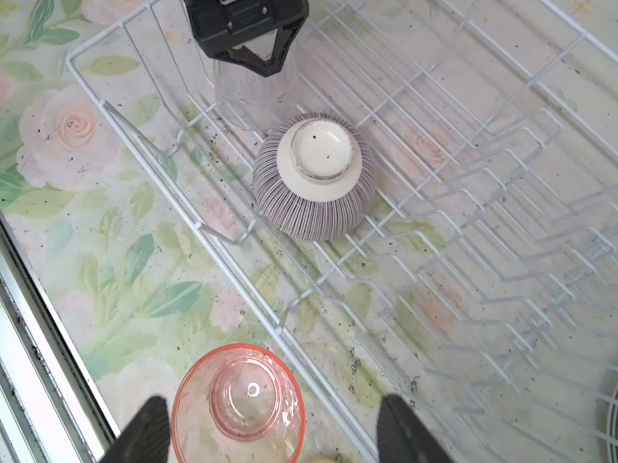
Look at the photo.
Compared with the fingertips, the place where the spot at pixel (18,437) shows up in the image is lower.
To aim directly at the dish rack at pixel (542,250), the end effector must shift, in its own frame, down.
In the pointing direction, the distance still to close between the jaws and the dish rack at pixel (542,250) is 0.237 m.
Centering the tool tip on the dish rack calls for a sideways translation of 0.263 m to the right.
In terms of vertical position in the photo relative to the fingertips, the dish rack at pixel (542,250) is further up.
